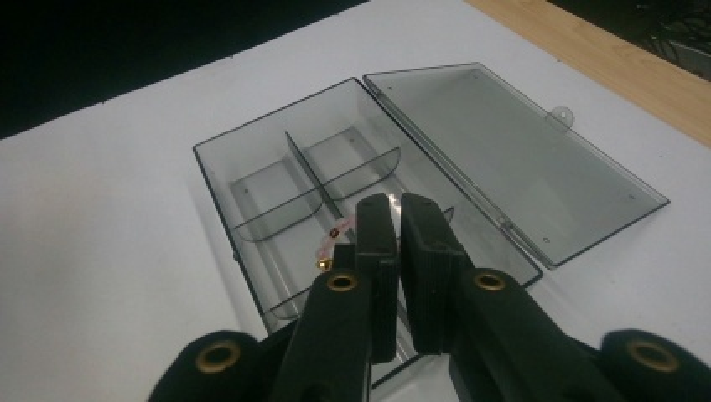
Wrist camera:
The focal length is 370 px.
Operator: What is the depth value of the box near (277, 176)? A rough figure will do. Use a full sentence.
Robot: The camera is separated from the box near (277, 176) by 0.28 meters.
